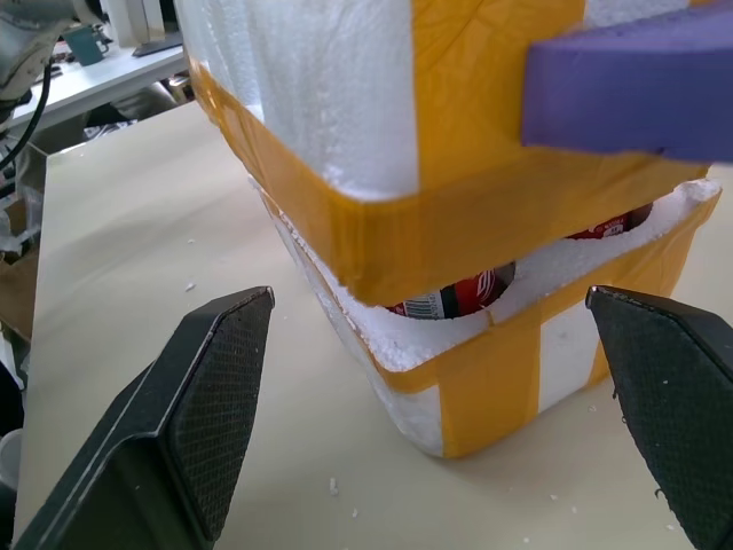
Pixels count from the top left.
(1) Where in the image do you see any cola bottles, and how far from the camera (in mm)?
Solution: (x=452, y=299), 168 mm
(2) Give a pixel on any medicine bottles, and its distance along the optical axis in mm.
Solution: not in view
